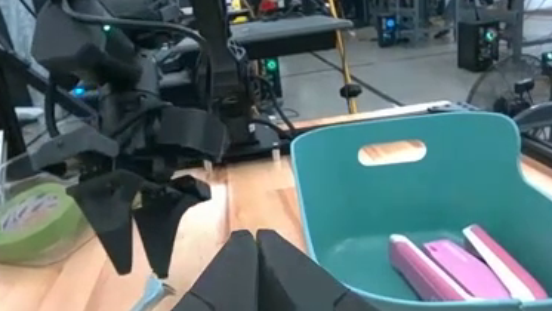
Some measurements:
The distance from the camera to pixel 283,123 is 84.9 cm.
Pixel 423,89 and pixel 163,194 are 428.7 cm apart.
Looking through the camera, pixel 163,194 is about 42.2 cm away.
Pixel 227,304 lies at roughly 6.8 cm from the camera.
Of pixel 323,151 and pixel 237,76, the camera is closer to pixel 323,151.
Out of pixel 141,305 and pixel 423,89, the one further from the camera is pixel 423,89.
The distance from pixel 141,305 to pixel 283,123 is 51.7 cm.
